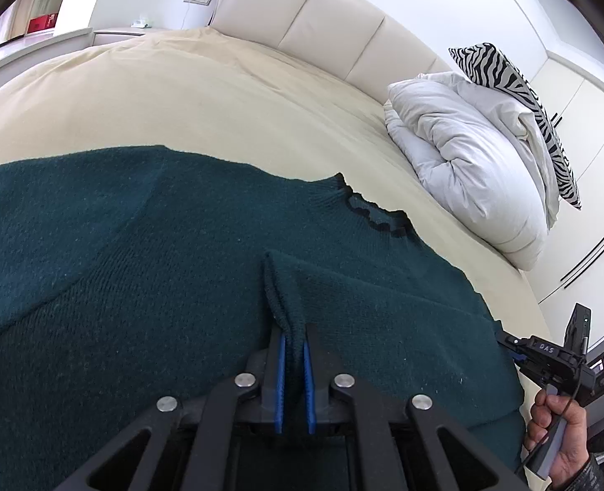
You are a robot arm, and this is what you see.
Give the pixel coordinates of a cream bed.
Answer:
(208,102)
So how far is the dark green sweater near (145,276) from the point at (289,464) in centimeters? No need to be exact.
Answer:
10
